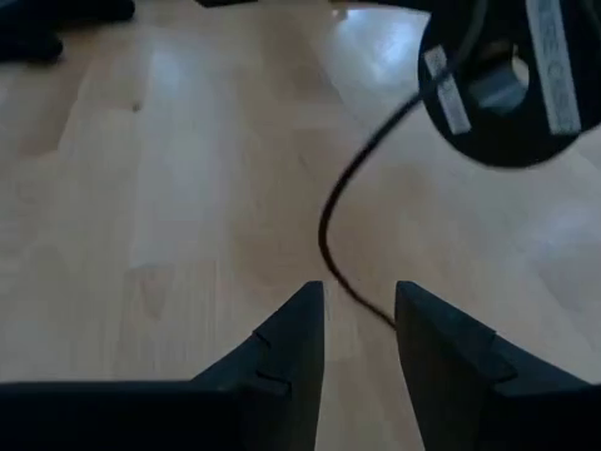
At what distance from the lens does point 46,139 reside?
0.235m

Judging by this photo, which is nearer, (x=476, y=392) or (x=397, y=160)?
(x=476, y=392)

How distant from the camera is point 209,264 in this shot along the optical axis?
0.173m

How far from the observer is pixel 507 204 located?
0.206 meters

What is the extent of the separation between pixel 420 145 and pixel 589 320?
12.8 cm

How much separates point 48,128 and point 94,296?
0.441 feet

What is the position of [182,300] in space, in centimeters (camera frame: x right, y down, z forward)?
(-4.6, 2.9, 16.1)

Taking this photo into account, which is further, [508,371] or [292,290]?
[292,290]

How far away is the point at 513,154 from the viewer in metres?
0.145

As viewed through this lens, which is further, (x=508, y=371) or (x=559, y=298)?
(x=559, y=298)

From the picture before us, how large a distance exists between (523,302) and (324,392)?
91 mm

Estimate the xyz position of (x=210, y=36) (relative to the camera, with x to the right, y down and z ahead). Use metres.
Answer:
(-0.075, -0.159, 0.347)

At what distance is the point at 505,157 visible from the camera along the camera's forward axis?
14.8cm

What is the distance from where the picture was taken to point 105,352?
0.145 metres

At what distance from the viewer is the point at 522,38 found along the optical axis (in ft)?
0.411

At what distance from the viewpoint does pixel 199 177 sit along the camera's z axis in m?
0.215

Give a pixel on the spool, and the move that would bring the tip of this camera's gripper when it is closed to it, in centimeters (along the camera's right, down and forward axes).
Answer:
[530,75], offset (5.9, -6.8, 2.0)

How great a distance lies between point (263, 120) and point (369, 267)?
0.128 metres
